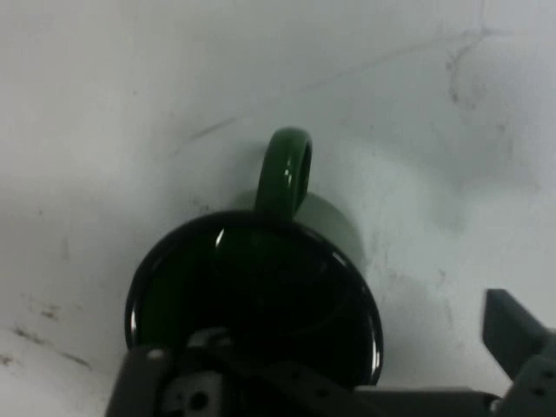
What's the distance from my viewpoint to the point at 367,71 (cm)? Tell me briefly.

About 23 cm from the camera.

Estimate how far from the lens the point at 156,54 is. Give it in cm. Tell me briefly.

About 25 cm from the camera.

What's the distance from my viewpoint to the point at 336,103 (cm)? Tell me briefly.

About 24 cm from the camera.

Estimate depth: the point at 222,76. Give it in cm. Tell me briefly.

25 cm or so.

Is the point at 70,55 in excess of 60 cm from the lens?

no

